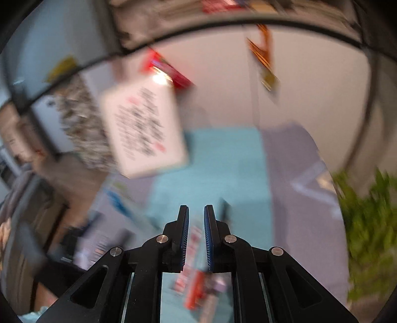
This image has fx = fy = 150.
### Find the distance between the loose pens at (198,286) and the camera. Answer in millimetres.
about 176 millimetres

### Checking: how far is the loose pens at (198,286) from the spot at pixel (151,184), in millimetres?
about 244 millimetres

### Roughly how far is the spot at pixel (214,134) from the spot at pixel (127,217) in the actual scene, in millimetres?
about 323 millimetres

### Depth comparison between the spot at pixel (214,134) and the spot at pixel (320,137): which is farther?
the spot at pixel (320,137)

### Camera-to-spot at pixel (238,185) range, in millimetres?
about 295 millimetres

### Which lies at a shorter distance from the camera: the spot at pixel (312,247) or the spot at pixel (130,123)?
the spot at pixel (312,247)

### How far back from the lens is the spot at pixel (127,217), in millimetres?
about 298 millimetres

